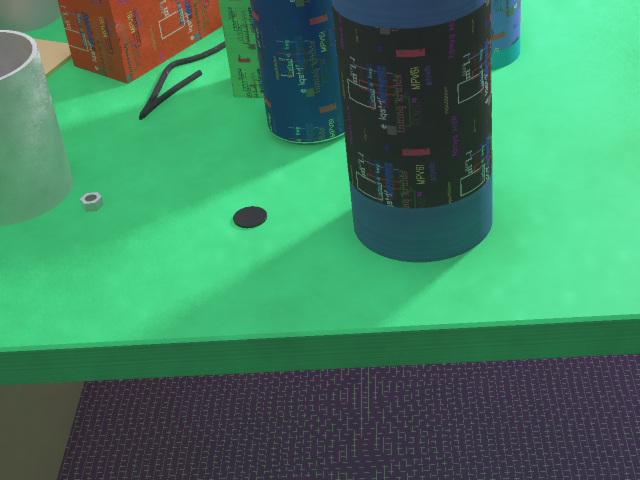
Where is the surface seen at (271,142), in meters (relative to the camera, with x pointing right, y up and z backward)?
(-0.035, 0.070, -0.816)

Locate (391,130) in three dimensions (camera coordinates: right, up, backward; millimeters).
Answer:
(40, 61, -636)

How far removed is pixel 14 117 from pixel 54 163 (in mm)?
51

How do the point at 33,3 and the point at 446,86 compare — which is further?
the point at 33,3

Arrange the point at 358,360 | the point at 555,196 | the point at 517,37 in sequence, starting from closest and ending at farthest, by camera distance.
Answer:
the point at 358,360, the point at 555,196, the point at 517,37

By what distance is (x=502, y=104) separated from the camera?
827 millimetres

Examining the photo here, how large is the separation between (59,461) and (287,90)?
88.8 cm

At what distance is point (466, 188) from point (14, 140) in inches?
11.49

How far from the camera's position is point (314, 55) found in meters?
0.763

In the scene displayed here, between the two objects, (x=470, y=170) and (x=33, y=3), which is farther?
(x=33, y=3)

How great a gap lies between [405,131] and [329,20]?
153mm

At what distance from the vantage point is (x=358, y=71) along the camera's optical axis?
626 millimetres

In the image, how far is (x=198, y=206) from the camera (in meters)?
0.759

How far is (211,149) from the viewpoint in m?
0.816

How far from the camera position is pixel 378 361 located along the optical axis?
65.6cm

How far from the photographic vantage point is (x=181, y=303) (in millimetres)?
678

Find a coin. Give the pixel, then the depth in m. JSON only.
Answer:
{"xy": [250, 217], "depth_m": 0.739}

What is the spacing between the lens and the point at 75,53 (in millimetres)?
931
